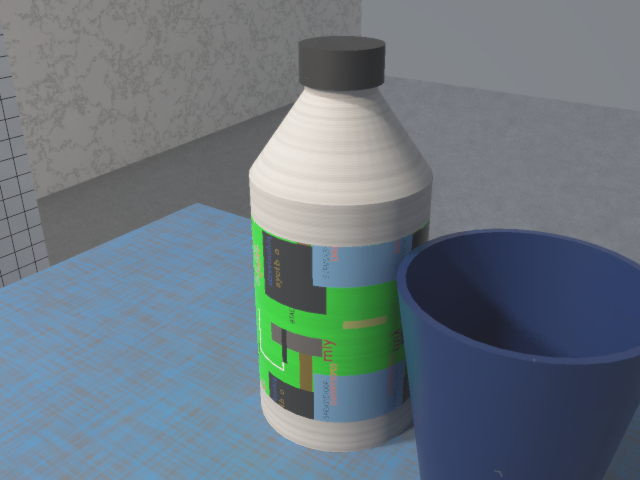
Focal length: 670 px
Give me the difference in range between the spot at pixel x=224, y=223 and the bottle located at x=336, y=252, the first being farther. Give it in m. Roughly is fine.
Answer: 0.24
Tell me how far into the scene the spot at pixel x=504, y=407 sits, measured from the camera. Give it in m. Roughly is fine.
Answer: 0.19
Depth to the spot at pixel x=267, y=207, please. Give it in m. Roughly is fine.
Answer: 0.23
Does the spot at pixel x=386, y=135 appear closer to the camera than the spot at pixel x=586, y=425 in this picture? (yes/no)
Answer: No.
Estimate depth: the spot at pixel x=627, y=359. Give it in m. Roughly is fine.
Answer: 0.18
